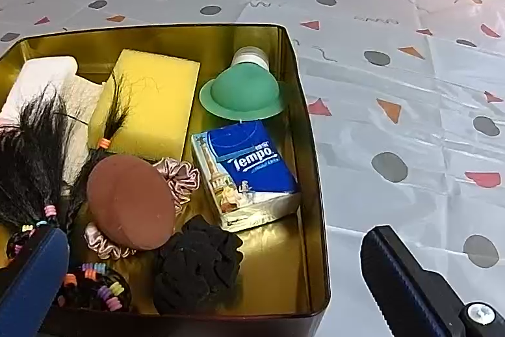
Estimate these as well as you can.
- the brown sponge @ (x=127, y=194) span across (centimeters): 4.5
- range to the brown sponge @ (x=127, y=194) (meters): 0.205
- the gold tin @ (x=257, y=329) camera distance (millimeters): 154
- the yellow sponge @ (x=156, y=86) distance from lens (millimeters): 301
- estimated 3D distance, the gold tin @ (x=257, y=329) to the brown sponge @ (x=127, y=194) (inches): 3.8
